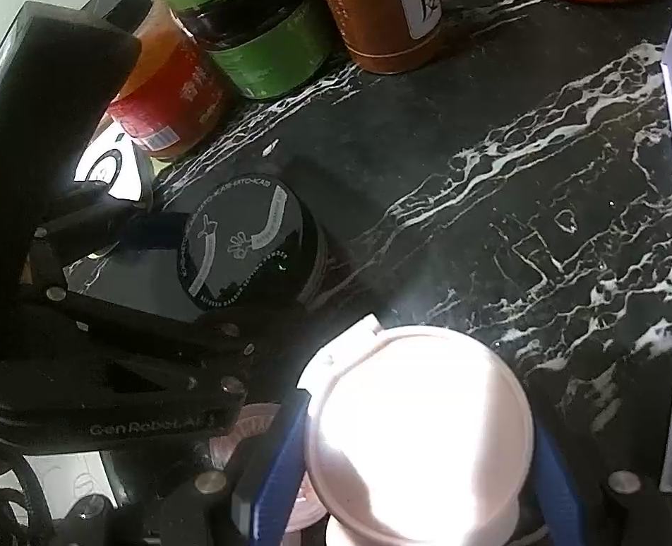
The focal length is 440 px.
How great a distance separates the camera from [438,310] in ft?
0.594

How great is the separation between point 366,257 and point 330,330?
37mm

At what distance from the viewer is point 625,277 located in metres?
0.155

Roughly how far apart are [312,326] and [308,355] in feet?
0.044

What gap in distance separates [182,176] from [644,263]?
0.263m

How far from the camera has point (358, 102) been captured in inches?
9.14

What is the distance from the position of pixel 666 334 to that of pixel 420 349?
0.392ft

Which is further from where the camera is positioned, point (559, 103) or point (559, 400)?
point (559, 103)

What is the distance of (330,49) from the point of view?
24.3 centimetres

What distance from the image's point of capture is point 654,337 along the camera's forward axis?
0.143 meters

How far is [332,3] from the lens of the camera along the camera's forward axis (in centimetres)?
19.2

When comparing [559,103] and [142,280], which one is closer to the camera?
[559,103]

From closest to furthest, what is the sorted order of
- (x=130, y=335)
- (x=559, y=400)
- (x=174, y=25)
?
(x=130, y=335), (x=559, y=400), (x=174, y=25)

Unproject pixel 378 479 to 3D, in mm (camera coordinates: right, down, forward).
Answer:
(9, 51, 100)

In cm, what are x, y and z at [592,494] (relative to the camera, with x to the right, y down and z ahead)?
(4.8, 4.3, 6.5)

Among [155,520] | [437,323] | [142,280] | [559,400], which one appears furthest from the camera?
[142,280]

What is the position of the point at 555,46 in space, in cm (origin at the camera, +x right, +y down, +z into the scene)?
(12.0, -13.4, 20.2)

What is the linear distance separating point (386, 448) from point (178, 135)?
0.719 ft

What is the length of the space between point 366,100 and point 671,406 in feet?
0.714

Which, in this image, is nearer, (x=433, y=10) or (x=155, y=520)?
(x=155, y=520)

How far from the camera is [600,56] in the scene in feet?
0.626

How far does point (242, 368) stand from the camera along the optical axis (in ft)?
0.469

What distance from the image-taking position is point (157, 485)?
0.204 metres
